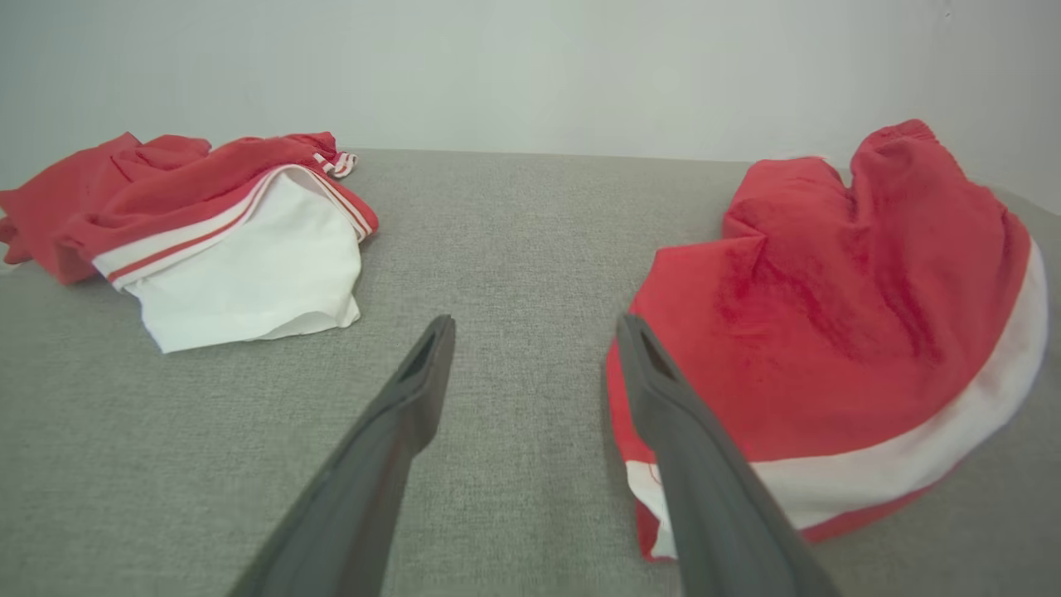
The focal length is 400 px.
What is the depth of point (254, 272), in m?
0.21
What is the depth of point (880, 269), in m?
0.21
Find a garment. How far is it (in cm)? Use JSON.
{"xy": [836, 315], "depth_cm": 20.9}
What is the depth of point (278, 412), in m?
0.17
